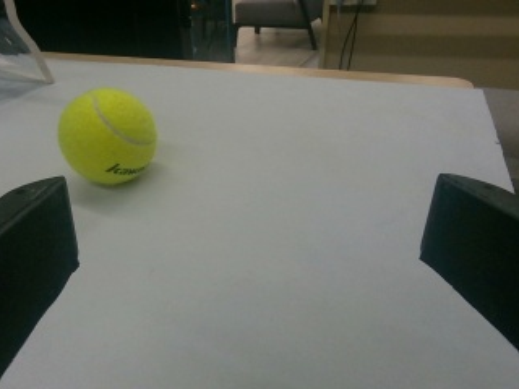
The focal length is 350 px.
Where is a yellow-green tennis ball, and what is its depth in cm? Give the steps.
Location: (107, 133)
Edge pixels: (59, 136), (156, 136)
Span in pixels = 156 - 59 = 97 px
Physical span: about 6.2 cm
Depth = focal length * physical span / span in pixels = 350 * 6.2 / 97 = 22.4 cm
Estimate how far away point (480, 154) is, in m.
0.246
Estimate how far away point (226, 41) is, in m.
2.071
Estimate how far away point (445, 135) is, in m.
0.271
